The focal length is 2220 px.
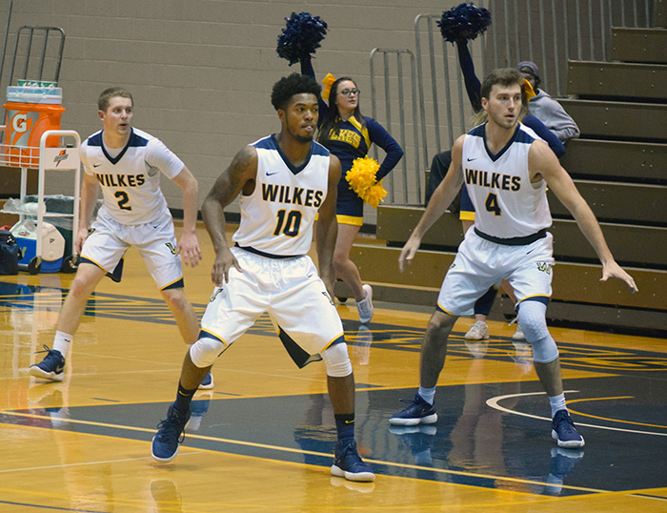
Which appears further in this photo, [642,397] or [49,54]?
[49,54]

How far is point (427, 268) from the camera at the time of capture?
2214 cm

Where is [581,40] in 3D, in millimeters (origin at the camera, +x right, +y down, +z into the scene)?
(2966, -2579, 26480)

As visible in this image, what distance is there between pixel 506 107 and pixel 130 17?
22.9 m

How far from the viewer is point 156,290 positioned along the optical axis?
22.8 meters

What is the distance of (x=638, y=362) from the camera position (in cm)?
1730

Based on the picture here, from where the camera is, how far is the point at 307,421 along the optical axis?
12197 mm

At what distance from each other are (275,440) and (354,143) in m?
8.44

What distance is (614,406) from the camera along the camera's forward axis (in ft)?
45.2

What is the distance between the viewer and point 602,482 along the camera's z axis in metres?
10.1

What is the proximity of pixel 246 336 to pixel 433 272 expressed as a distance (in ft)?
14.0

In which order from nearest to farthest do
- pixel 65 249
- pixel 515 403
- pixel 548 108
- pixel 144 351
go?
pixel 515 403 < pixel 144 351 < pixel 548 108 < pixel 65 249

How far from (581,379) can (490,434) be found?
3.71 m

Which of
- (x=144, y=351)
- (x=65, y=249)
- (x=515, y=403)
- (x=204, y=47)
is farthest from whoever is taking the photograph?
(x=204, y=47)

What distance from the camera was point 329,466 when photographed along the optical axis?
10.3m

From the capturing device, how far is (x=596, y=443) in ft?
38.3

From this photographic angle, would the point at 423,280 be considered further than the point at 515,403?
Yes

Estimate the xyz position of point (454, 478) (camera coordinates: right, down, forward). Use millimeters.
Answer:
(547, 1005, 10055)

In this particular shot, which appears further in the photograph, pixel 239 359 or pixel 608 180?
pixel 608 180

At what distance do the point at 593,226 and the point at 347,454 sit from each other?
7.46 feet

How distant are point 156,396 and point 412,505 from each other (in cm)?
436

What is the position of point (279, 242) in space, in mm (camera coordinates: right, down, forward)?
(-253, -65, 10433)

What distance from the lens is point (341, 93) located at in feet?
62.7
